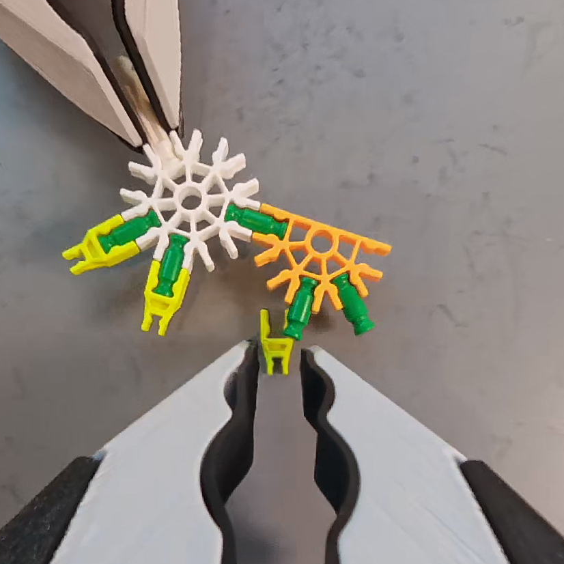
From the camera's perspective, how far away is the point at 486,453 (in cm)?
15.9

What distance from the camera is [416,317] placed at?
16.9 cm

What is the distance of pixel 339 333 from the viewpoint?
169mm

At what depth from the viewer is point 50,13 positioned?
0.143m

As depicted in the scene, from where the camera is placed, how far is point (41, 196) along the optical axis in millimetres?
180
